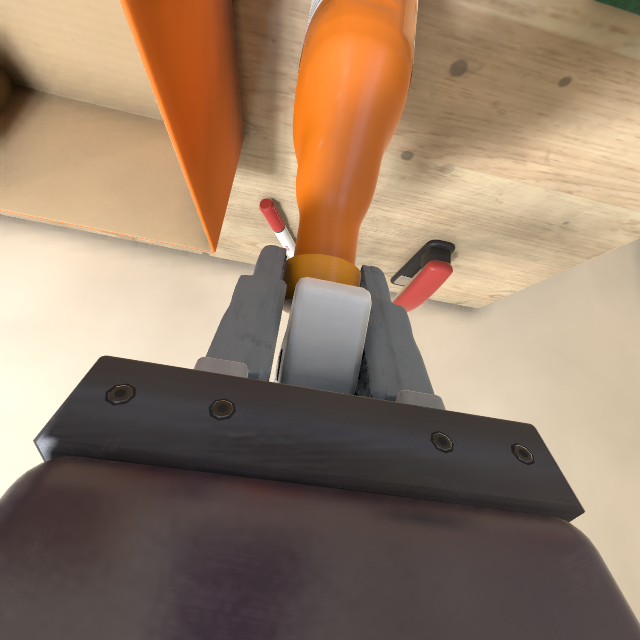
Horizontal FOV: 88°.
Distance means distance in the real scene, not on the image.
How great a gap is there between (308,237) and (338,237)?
1.2 centimetres

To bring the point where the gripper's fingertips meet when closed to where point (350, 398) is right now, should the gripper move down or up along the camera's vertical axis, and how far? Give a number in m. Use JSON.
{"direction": "down", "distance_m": 0.034}

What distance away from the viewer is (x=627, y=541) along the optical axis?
1.858ft

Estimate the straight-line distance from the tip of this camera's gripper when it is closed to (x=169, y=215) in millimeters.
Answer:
179

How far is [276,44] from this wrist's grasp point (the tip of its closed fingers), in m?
0.177

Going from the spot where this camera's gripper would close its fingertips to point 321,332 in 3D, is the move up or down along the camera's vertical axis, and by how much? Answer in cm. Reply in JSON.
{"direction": "down", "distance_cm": 2.1}

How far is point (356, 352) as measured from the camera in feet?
0.326

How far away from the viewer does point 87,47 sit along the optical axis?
0.760 feet

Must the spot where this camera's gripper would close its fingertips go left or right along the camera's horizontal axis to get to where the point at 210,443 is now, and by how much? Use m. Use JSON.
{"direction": "left", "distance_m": 0.018}

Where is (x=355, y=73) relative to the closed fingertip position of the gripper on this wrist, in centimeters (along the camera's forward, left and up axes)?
(-2.7, -1.4, 7.7)

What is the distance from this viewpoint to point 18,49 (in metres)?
0.241

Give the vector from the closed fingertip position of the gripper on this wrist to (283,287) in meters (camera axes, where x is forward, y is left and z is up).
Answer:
(-0.035, 0.012, -0.006)

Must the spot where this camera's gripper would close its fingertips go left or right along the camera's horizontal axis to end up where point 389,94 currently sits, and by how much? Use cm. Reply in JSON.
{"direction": "right", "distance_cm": 2.8}

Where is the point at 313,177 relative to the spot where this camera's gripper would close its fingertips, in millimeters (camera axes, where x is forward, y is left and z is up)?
(-17, 2, 42)

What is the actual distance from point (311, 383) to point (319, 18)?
146 millimetres

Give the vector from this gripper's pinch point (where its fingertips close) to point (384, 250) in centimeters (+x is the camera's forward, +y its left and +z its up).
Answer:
(30.6, -9.1, 8.0)

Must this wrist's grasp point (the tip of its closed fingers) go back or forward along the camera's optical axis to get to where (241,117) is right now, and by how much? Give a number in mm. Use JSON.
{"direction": "forward", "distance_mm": 118}

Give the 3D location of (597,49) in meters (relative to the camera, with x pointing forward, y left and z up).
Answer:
(0.192, -0.162, 0.158)

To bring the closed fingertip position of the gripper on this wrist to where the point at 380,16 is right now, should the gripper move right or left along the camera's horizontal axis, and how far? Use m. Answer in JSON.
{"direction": "right", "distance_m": 0.024}
